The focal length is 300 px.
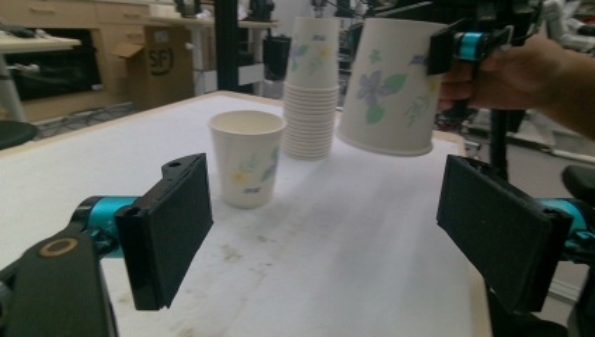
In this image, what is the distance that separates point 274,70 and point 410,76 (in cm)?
343.4

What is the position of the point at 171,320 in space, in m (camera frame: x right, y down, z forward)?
(-0.076, 0.094, 0.184)

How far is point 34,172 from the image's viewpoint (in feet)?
1.084

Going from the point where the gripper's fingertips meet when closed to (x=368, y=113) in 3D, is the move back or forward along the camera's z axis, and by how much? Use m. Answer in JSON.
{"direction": "forward", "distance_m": 0.082}

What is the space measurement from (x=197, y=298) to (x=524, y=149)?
9.536ft

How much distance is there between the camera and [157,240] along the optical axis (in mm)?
67

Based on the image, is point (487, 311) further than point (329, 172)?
No

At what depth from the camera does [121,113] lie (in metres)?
2.347

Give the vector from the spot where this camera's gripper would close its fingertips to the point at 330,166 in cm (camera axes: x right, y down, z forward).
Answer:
(3.4, -0.7, 28.7)

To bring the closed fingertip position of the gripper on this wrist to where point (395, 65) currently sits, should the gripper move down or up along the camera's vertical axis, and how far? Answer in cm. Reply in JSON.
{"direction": "up", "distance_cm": 6.7}

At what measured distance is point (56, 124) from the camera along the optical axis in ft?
6.754

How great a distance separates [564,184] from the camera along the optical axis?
368mm

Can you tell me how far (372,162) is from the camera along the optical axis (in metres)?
0.424

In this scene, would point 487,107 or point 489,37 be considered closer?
point 489,37

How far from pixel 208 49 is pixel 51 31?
101.2cm

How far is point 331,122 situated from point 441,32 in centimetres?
23.7

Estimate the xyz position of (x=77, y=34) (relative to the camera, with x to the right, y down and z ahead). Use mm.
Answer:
(-1569, -952, 2163)

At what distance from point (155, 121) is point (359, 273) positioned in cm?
42.6

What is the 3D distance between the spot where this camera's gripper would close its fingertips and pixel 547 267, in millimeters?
66

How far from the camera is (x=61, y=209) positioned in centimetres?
27.3

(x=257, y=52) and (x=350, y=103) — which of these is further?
(x=257, y=52)

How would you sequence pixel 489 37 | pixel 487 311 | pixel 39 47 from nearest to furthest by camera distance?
1. pixel 489 37
2. pixel 487 311
3. pixel 39 47

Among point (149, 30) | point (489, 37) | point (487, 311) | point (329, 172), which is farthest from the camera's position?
point (149, 30)

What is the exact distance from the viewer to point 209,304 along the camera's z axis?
19.6cm

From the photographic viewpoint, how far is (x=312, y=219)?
0.289m

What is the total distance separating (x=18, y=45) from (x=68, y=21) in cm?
118.2

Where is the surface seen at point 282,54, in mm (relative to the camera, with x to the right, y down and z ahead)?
(-152, -1260, 3388)
